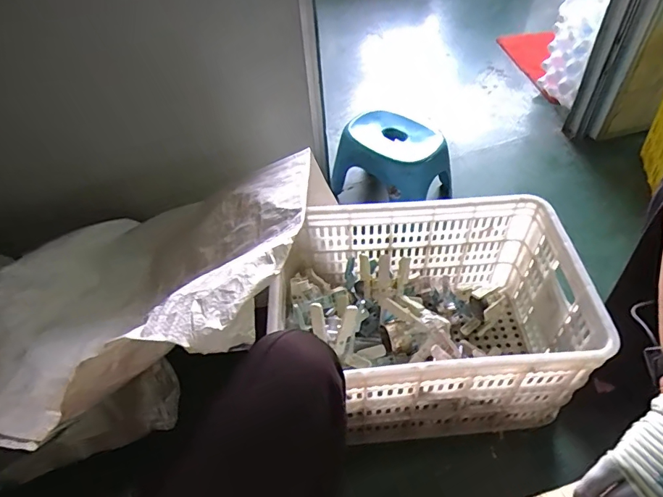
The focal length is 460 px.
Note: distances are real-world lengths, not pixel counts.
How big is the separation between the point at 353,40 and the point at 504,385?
1.508 m

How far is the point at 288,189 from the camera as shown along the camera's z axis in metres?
0.756

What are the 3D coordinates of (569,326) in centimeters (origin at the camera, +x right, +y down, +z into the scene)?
(43.0, 14.1, 79.2)

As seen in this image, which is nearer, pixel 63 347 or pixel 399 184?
pixel 63 347

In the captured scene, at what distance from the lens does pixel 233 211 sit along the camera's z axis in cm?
80.5

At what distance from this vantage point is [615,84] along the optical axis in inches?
50.61

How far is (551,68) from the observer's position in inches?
60.38

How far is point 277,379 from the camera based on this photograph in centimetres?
51.0

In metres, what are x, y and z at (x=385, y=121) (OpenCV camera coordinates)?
(0.138, -0.324, 1.156)

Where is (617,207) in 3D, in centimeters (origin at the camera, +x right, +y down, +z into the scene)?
(79.7, -11.4, 120.8)

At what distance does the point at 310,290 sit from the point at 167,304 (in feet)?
1.083

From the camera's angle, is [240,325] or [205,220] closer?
[240,325]

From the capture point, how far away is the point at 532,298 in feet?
3.051

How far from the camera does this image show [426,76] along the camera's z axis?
5.428 feet

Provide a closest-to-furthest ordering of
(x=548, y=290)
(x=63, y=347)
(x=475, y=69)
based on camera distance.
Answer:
1. (x=63, y=347)
2. (x=548, y=290)
3. (x=475, y=69)

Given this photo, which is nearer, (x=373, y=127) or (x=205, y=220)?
(x=205, y=220)

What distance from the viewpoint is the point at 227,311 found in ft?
1.700

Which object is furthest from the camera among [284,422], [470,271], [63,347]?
[470,271]

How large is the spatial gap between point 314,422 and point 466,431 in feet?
1.525

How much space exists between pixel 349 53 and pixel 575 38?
0.833 metres

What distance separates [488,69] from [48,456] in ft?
5.754

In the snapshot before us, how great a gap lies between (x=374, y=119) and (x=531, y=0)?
1.615 m

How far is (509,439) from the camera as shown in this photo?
0.847 meters
